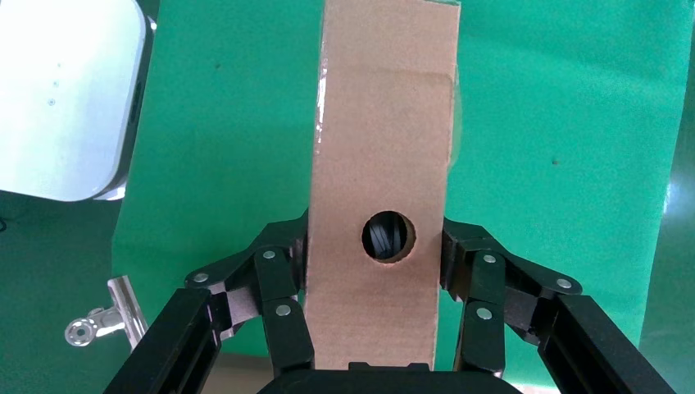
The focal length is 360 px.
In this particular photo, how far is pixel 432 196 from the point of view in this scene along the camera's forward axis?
0.135m

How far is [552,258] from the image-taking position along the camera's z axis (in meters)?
0.356

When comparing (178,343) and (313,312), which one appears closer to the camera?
(178,343)

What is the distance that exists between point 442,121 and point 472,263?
53 mm

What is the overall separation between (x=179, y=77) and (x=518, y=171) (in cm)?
34.2

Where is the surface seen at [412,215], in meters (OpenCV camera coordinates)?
(0.024, 0.005, 0.135)

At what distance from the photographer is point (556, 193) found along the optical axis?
1.164 ft

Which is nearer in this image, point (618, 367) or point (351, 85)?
point (618, 367)

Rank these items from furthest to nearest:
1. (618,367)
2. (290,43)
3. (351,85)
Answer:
(290,43)
(351,85)
(618,367)

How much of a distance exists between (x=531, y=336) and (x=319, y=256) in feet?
0.247

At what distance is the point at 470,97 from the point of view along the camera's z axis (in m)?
0.351

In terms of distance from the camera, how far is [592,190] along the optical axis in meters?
0.356

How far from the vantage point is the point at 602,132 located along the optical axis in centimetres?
35.6

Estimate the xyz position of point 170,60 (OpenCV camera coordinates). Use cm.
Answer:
(-17.2, -13.4, 33.9)

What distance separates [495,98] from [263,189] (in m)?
0.244

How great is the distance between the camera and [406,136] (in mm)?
134

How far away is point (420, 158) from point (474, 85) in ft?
0.839

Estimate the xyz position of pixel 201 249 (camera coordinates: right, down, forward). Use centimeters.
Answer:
(-14.3, 4.7, 34.4)

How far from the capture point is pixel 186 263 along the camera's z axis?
34.3 centimetres

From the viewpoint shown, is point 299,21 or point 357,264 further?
point 299,21

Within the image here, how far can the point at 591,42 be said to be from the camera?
354mm

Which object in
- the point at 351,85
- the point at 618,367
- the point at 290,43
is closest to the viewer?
the point at 618,367

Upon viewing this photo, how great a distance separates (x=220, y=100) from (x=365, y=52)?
0.250m
